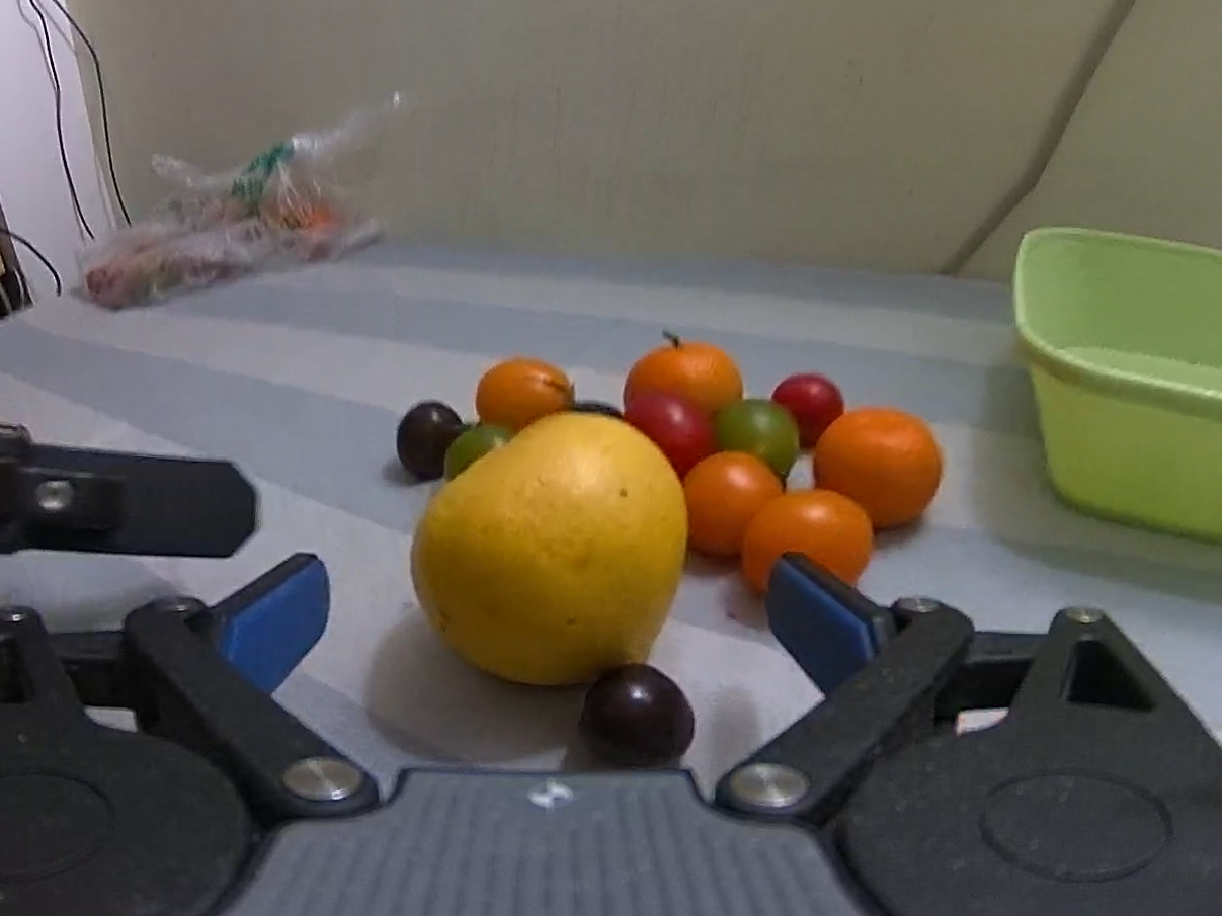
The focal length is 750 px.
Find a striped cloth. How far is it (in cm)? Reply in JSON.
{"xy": [290, 377], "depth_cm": 37.5}
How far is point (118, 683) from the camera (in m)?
0.078
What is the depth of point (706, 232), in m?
0.482
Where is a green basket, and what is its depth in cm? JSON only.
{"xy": [1150, 404], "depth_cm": 15.0}
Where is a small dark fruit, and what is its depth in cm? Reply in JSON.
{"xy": [639, 715], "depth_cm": 14.2}
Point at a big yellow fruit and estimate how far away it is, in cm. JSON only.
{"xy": [549, 555], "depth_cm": 14.9}
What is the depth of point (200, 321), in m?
0.486
